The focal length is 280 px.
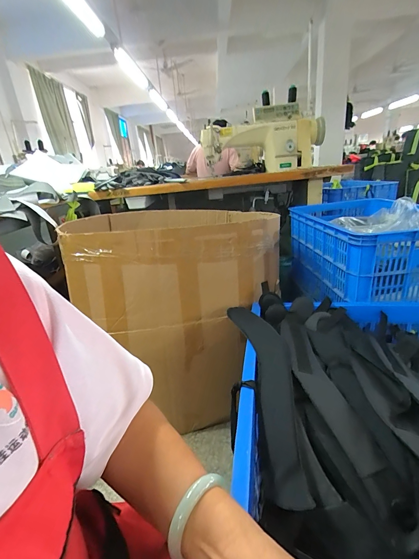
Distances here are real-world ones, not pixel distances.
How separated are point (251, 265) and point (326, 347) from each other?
29.2 centimetres

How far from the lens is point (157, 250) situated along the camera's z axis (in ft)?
2.316

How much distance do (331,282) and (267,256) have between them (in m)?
0.248

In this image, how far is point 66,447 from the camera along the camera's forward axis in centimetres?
20.0

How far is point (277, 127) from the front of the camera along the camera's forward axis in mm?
1320

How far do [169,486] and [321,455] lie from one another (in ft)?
1.090

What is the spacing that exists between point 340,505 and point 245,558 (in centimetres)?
32.4

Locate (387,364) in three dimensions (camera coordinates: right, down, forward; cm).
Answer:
(37.2, 17.8, 59.0)

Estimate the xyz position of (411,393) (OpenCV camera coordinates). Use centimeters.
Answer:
(38.2, 21.5, 53.2)

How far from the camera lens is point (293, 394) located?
0.539 metres

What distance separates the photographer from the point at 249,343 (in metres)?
0.636

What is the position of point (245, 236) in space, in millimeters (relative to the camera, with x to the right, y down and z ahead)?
(100, -121, 787)

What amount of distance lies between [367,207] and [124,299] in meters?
1.117

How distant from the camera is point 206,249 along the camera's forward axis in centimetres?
73.6

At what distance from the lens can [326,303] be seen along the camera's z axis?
78.3 centimetres

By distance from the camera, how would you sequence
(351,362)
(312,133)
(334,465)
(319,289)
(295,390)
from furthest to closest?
(312,133)
(319,289)
(351,362)
(295,390)
(334,465)

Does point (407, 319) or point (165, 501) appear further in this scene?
point (407, 319)

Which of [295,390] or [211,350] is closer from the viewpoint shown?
[295,390]

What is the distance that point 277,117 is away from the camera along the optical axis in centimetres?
135.1

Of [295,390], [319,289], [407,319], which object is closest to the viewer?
[295,390]

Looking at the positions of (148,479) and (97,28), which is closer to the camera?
(148,479)

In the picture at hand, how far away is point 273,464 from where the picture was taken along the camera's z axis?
44.4 centimetres

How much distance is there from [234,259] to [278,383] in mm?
340
